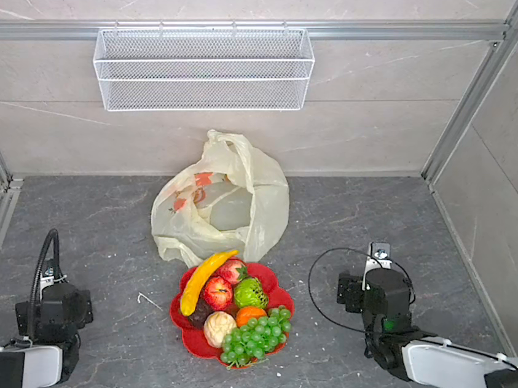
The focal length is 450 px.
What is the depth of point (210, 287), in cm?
94.1
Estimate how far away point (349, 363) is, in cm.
90.3
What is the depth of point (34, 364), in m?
0.595
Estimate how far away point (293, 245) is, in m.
1.085
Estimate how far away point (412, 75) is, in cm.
103.0
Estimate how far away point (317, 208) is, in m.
1.161
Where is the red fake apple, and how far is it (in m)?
(218, 294), 0.928 m
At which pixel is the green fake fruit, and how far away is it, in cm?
(249, 292), 92.6 cm
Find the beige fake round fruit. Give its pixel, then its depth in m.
(215, 326), 0.875 m
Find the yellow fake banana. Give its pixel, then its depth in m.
(190, 296), 0.892 m
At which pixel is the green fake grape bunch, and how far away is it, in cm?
(253, 341), 82.9 cm
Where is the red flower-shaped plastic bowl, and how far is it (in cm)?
(236, 311), 93.6 cm
